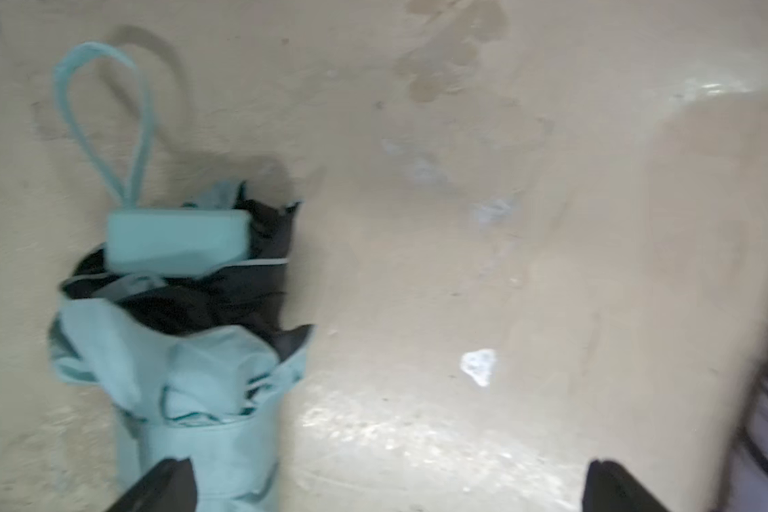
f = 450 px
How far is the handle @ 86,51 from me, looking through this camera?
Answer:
Approx. 20.4 centimetres.
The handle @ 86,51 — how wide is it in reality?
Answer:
Approx. 3.9 centimetres.
